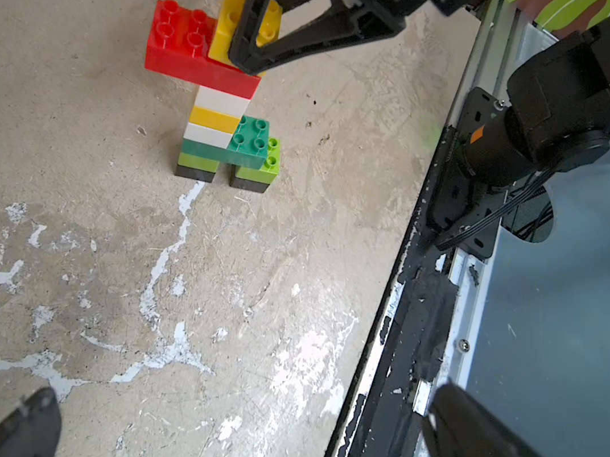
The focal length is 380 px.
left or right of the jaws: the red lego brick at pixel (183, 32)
Left
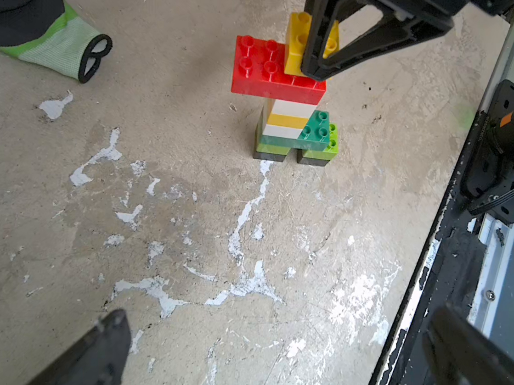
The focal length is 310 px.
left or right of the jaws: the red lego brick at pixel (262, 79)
Left
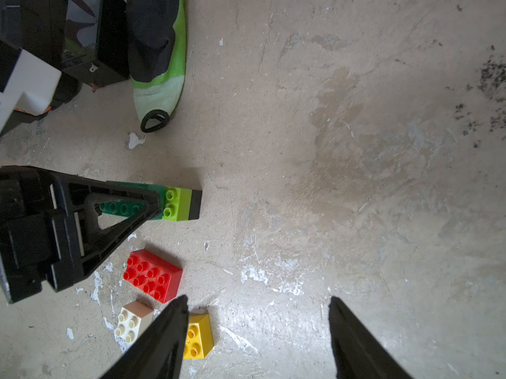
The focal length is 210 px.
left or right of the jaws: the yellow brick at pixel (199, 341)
Left
